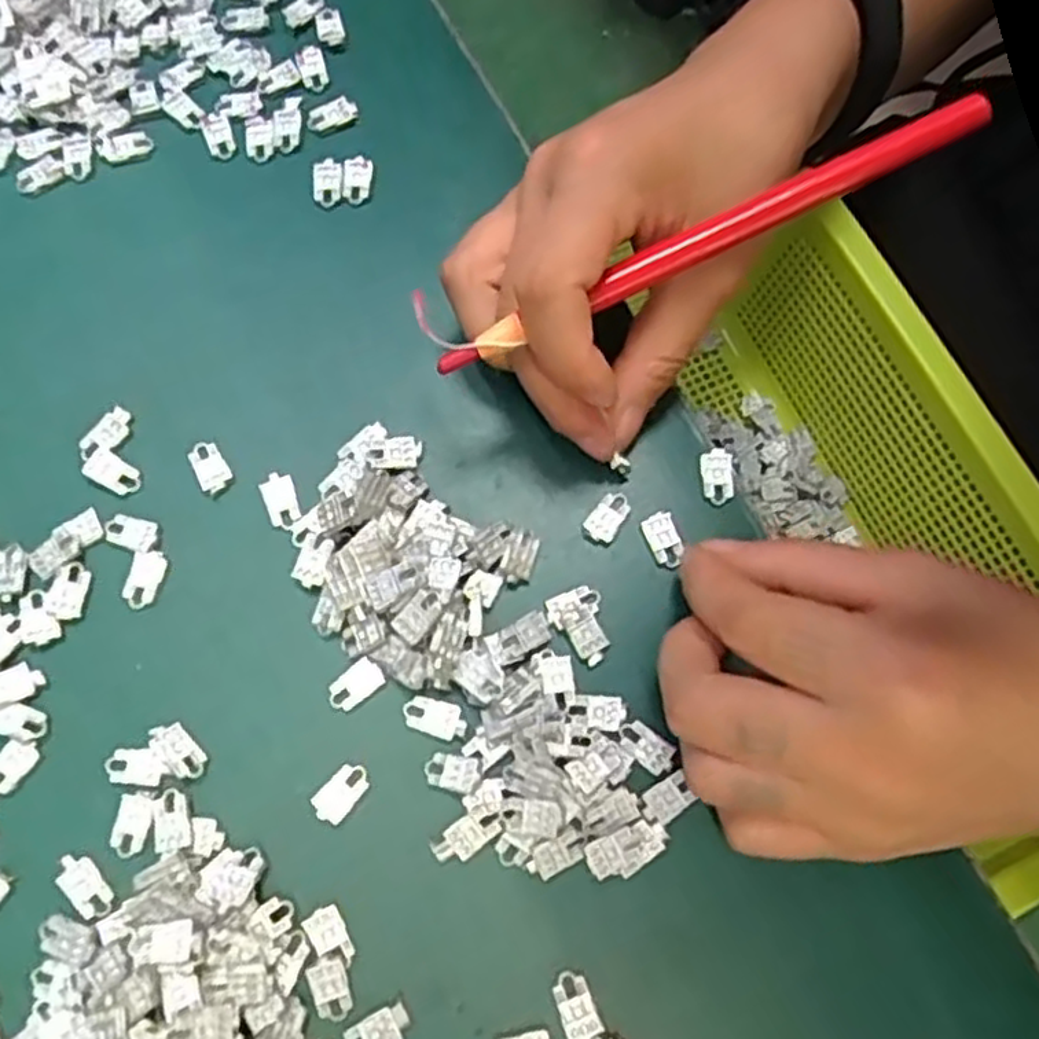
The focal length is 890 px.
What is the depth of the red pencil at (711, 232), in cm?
21.7
